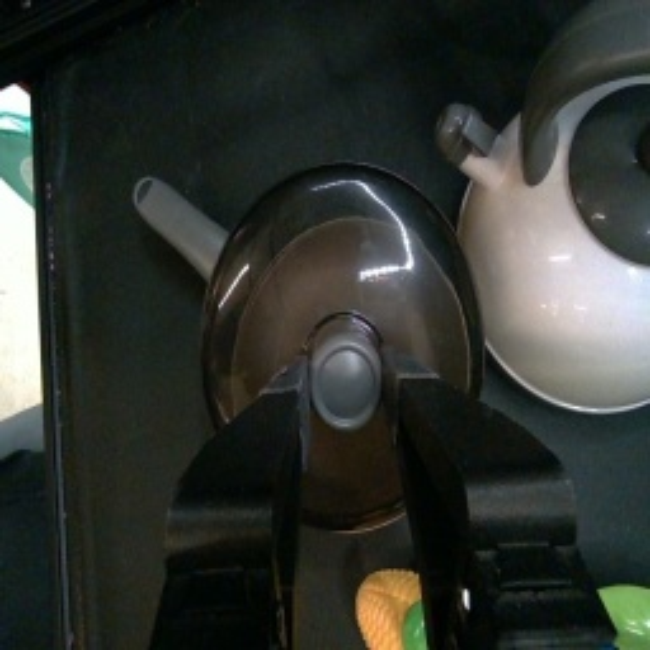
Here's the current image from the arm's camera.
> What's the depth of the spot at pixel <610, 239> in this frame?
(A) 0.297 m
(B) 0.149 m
(B) 0.149 m
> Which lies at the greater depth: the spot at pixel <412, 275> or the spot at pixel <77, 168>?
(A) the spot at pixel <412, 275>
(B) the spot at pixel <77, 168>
(B) the spot at pixel <77, 168>
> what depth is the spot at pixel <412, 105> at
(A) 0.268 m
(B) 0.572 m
(A) 0.268 m
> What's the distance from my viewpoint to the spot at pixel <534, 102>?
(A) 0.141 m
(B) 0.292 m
(A) 0.141 m
